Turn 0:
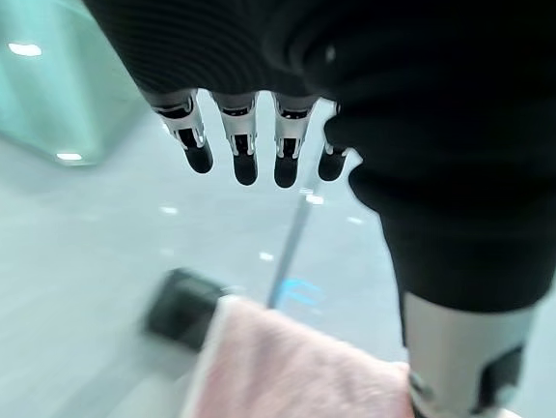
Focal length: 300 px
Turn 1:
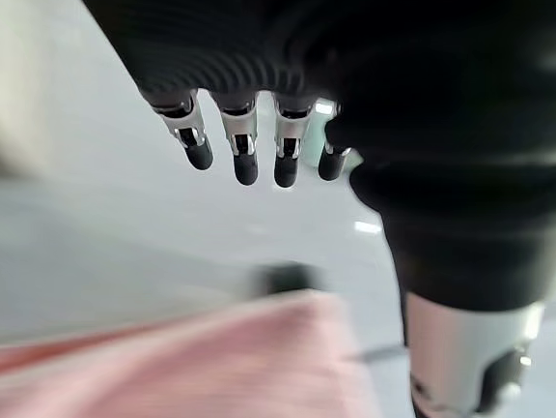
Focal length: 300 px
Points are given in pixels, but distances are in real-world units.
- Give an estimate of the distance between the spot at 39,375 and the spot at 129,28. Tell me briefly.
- The distance is about 0.254 metres.
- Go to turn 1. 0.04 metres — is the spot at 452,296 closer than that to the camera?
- No
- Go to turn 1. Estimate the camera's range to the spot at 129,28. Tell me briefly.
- About 0.073 metres from the camera.
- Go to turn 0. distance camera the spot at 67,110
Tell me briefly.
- Looks like 0.311 metres.
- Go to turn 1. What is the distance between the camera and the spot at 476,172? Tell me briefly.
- 0.052 metres.
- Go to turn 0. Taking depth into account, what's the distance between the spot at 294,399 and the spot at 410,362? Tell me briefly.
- It's about 0.201 metres.
